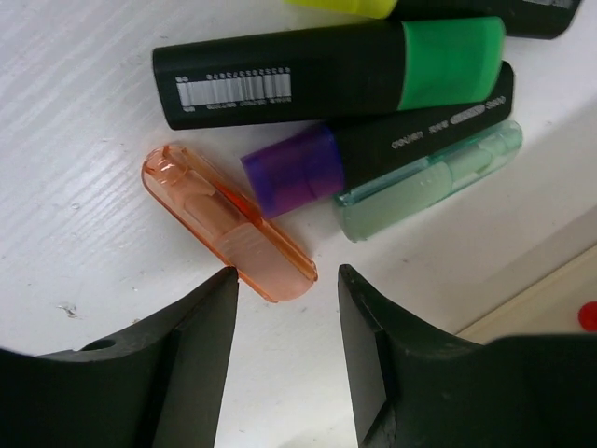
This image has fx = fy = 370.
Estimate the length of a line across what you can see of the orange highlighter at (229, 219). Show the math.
Actual size ≈ 2.3 cm
Edges: (206, 245), (249, 199)
Size in pixels = √((249 − 206)² + (245 − 199)²) = 63 px
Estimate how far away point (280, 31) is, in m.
0.112
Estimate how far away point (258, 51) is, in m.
0.103
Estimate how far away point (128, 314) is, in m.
0.159
